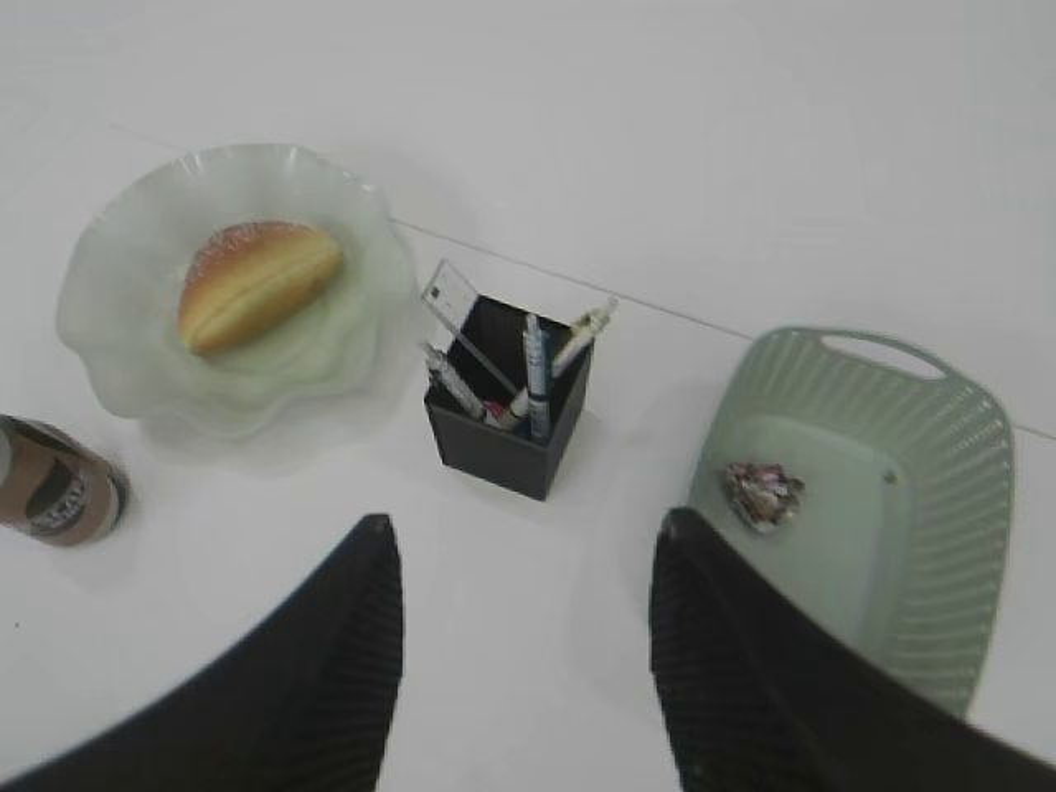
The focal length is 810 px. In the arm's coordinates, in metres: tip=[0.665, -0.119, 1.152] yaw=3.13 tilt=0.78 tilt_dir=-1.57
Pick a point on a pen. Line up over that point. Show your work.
Pen: at (533, 334)
Spot straight below the gripper: (522, 631)
Gap right in the picture ≈ 0.008 m
Gap up in the picture ≈ 0.141 m
Picture right, in the arm's axes = (cos(yaw), sin(yaw)) = (cos(3.13), sin(3.13)) = (-1.000, 0.012)
Picture up, in the arm's axes = (-sin(yaw), cos(yaw)) = (-0.012, -1.000)
Move = gap right × picture right + gap up × picture up = 0.008 × (-1.000, 0.012) + 0.141 × (-0.012, -1.000) = (-0.010, -0.141) m
Goal = tip + move = (0.665, -0.119) + (-0.010, -0.141) = (0.655, -0.260) m
Length of the move = √((-0.010)² + (-0.141)²) = 0.141 m
Lined up before the move (within 0.02 m)? 0.141 ≥ 0.02, so no
